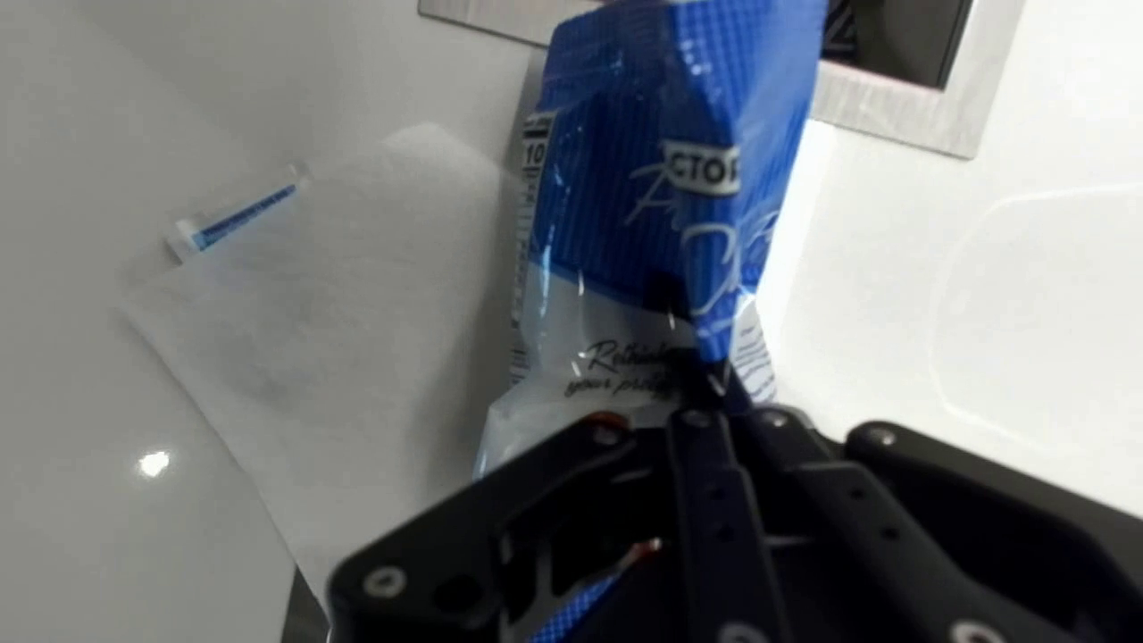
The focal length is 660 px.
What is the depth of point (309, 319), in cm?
20.4
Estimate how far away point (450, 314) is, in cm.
20.7
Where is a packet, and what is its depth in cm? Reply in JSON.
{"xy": [664, 126], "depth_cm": 12.6}
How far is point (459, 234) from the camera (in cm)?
20.1
